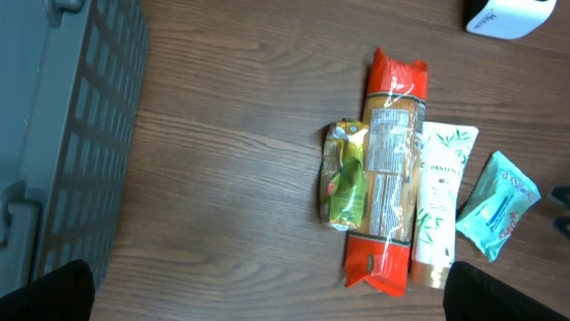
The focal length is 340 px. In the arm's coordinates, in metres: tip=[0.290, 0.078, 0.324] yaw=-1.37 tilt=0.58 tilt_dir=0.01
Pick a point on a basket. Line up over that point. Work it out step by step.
Basket: at (15, 128)
Spot straight below the gripper: (230, 216)
Gap right in the picture ≈ -0.255 m
Gap up in the picture ≈ 0.100 m
Picture right, in the arm's axes = (cos(yaw), sin(yaw)) = (cos(-1.37), sin(-1.37)) = (0.199, -0.980)
Picture up, in the arm's axes = (-sin(yaw), cos(yaw)) = (0.980, 0.199)
Move = gap right × picture right + gap up × picture up = -0.255 × (0.199, -0.980) + 0.100 × (0.980, 0.199) = (0.047, 0.270) m
Goal = tip + move = (0.290, 0.078) + (0.047, 0.270) = (0.337, 0.348) m
Distance to move = √(0.047² + 0.270²) = 0.274 m
Lined up before the move (within 0.02 m)? 0.274 ≥ 0.02, so no
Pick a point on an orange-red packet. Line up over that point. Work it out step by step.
Orange-red packet: at (392, 201)
Spot straight below the gripper: (230, 216)
Gap right in the picture ≈ 0.194 m
Gap up in the picture ≈ 0.021 m
Picture right, in the arm's axes = (cos(yaw), sin(yaw)) = (cos(-1.37), sin(-1.37)) = (0.199, -0.980)
Picture up, in the arm's axes = (-sin(yaw), cos(yaw)) = (0.980, 0.199)
Move = gap right × picture right + gap up × picture up = 0.194 × (0.199, -0.980) + 0.021 × (0.980, 0.199) = (0.059, -0.186) m
Goal = tip + move = (0.290, 0.078) + (0.059, -0.186) = (0.349, -0.108) m
Distance to move = √(0.059² + (-0.186)²) = 0.195 m
Lined up before the move (within 0.02 m)? 0.195 ≥ 0.02, so no
